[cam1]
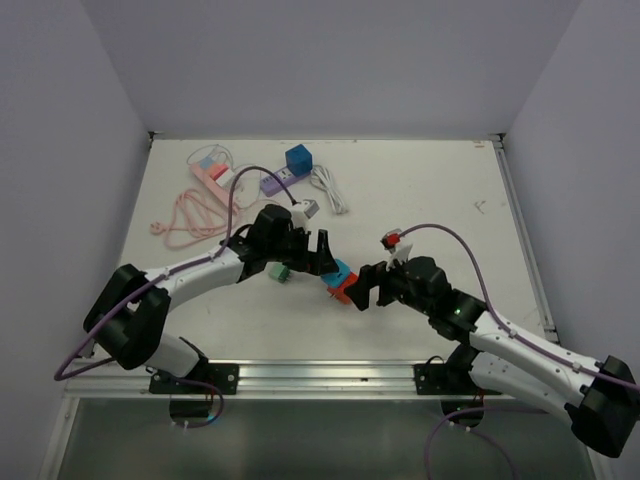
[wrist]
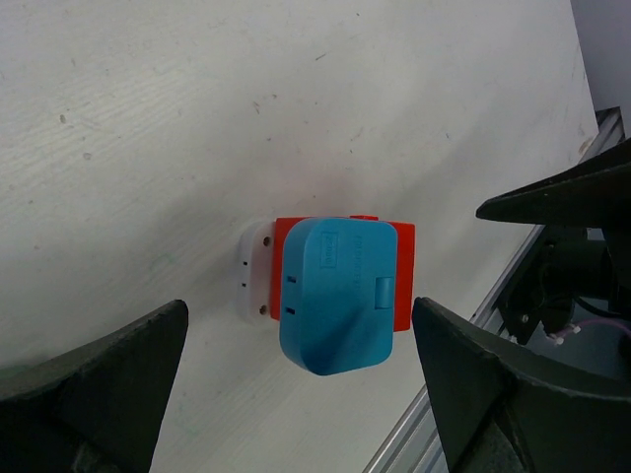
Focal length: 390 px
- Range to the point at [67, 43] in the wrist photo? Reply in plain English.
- Somewhere near 17.6 cm.
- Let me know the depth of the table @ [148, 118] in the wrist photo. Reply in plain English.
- The table @ [148, 118] in the wrist photo sits about 19.7 cm away.
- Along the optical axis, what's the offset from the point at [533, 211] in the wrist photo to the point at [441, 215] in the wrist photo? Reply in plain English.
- 14.5 cm behind.
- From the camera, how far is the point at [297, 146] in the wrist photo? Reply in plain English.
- 25.1 cm.
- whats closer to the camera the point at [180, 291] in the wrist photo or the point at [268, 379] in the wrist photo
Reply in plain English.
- Closer: the point at [180, 291] in the wrist photo
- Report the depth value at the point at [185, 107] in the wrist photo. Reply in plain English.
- Its depth is about 20.8 cm.
